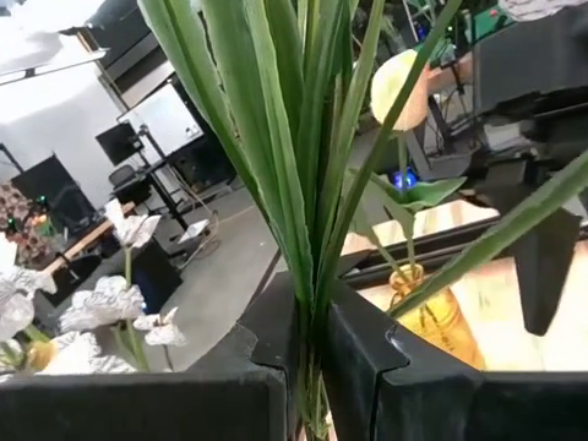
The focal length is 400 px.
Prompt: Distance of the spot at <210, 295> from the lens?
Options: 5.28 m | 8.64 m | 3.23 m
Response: 3.23 m

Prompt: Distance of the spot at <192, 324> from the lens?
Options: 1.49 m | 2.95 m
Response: 2.95 m

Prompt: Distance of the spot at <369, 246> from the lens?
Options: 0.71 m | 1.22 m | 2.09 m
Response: 0.71 m

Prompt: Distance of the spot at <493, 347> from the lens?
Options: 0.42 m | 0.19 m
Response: 0.42 m

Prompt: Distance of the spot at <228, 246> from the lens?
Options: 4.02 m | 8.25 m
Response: 4.02 m

